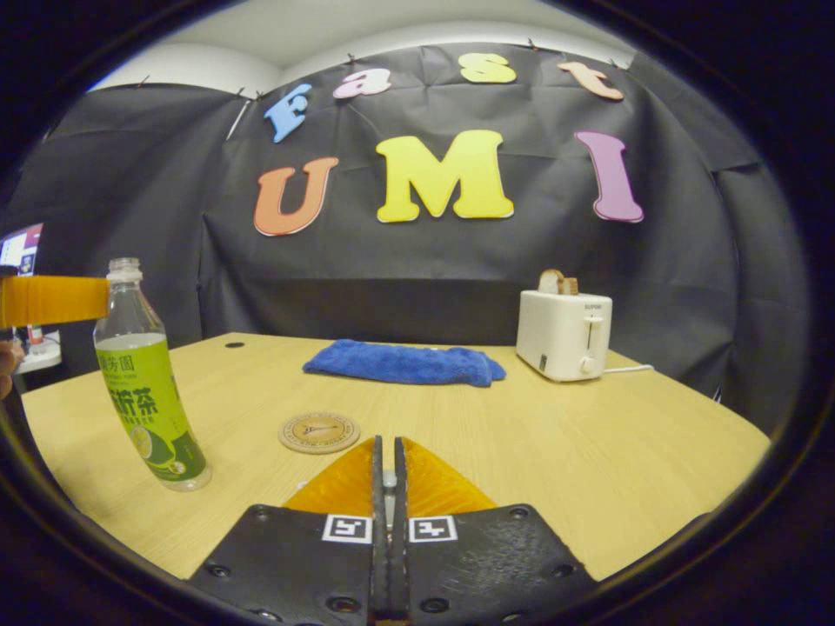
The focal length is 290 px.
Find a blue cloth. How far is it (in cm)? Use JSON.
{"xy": [394, 363], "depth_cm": 52.9}
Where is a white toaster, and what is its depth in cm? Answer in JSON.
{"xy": [564, 316], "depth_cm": 40.8}
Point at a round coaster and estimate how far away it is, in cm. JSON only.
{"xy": [317, 433], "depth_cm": 30.4}
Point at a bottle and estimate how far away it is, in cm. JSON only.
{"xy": [155, 424], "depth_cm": 15.2}
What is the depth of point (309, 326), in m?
0.909
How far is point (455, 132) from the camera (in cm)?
59.3
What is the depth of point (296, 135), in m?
0.760
